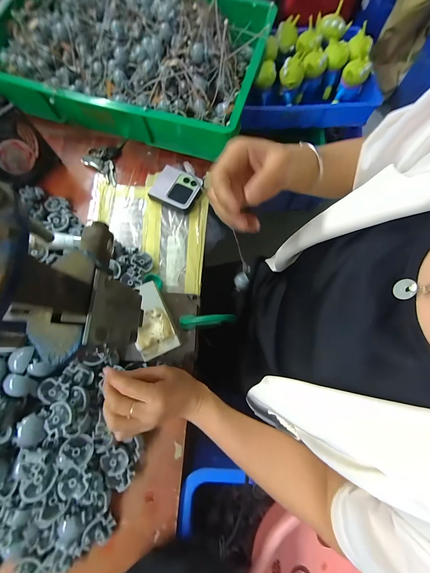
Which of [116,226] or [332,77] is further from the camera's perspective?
[332,77]

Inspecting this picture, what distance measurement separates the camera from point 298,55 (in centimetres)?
68.8

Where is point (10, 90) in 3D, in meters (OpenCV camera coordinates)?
(-0.412, -0.394, 0.439)

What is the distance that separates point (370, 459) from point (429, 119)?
1.034 ft

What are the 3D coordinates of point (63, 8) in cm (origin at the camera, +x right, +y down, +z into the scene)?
(-34.2, -62.6, 49.1)

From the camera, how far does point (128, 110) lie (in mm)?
398

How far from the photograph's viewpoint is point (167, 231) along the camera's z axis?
424 mm

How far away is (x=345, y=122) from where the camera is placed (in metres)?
0.77

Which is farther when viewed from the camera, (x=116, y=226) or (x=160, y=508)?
(x=116, y=226)

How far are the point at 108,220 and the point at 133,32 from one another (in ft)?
1.26

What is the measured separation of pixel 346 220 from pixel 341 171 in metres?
0.15

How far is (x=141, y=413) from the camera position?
25.5 centimetres

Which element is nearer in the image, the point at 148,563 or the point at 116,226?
the point at 148,563

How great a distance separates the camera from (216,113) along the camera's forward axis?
1.436 ft

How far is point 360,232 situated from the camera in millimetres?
214

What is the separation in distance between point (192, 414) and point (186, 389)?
37 millimetres

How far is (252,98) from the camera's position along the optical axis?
69.2 centimetres

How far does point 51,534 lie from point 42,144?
642mm

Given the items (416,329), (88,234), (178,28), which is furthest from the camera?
(178,28)

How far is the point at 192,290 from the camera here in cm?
39.1

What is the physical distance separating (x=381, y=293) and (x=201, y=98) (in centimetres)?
46.5

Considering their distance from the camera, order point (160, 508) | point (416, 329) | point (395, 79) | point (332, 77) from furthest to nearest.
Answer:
point (395, 79) → point (332, 77) → point (160, 508) → point (416, 329)

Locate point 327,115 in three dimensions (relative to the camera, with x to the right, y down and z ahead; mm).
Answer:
(373, -571, 724)
